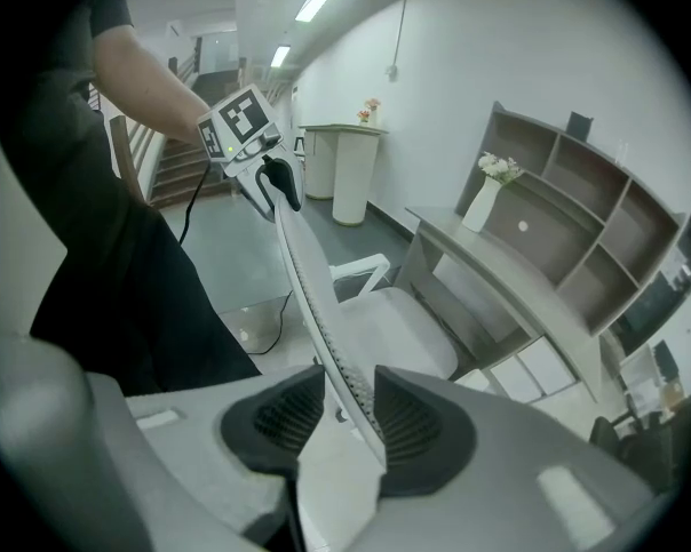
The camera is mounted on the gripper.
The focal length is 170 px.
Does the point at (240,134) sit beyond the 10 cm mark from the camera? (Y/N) Y
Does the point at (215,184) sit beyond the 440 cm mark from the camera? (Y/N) N
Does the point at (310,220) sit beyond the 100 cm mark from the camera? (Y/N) Y
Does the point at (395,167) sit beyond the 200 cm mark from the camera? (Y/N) N
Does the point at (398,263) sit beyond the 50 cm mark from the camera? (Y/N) Y
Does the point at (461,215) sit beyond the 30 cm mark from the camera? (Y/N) Y
